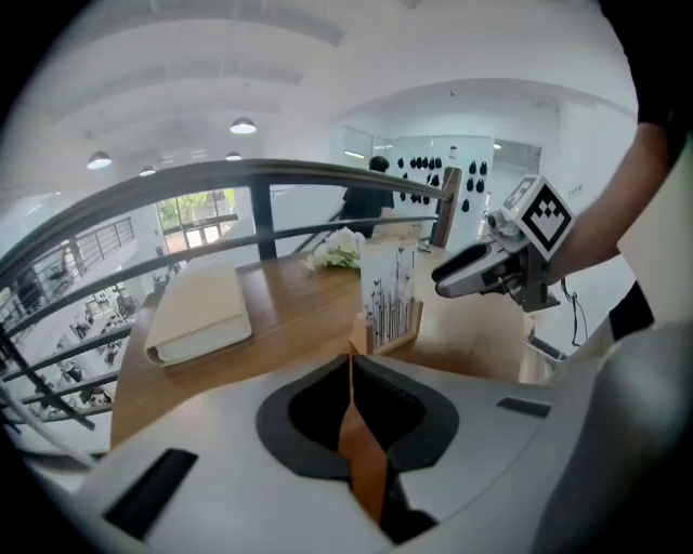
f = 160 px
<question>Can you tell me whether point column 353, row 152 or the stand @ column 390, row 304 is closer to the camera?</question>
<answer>the stand @ column 390, row 304</answer>
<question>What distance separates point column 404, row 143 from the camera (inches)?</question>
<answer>121.2 inches</answer>
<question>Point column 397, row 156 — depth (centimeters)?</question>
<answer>332.2 centimeters</answer>
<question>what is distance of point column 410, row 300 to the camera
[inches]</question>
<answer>8.3 inches</answer>
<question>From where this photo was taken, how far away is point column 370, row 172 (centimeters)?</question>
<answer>64.1 centimeters</answer>
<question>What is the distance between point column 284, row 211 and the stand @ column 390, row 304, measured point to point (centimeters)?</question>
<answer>205.1 centimeters</answer>
